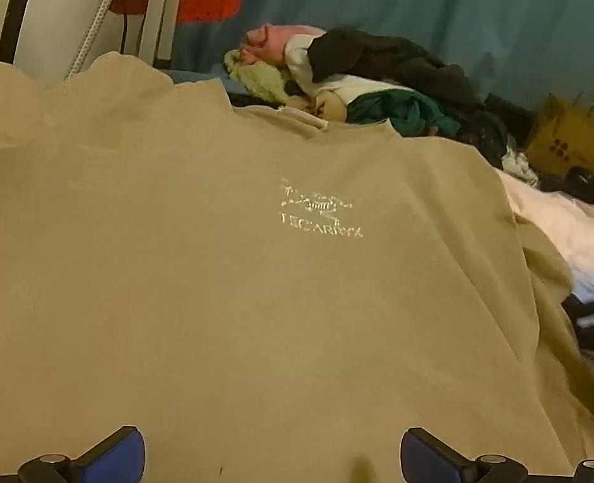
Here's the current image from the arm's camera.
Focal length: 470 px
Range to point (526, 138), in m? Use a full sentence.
The range from the camera to point (526, 138) is 1.596 metres.

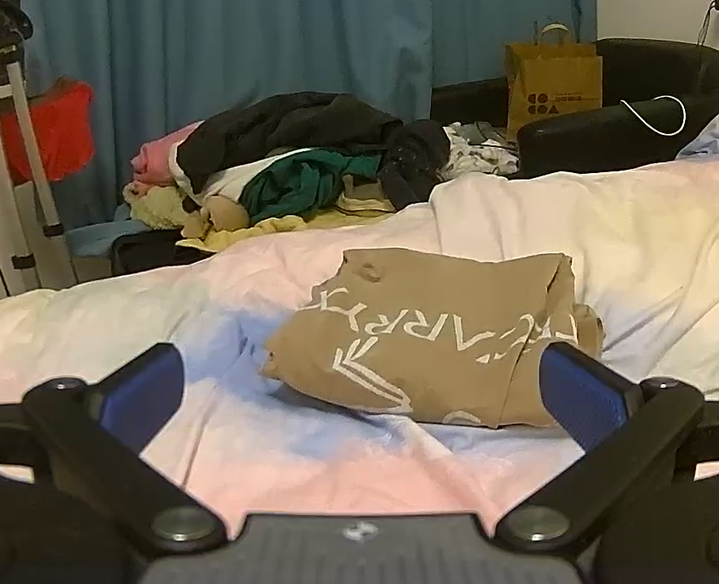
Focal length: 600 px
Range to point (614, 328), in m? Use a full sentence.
The range from the camera to point (614, 328) is 0.481 metres.

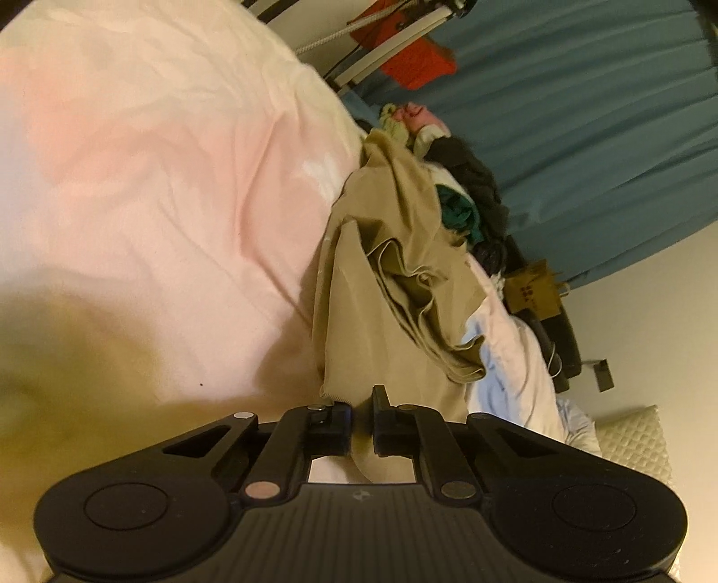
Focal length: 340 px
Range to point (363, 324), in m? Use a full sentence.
The range from the camera to point (363, 324) is 0.193 metres.

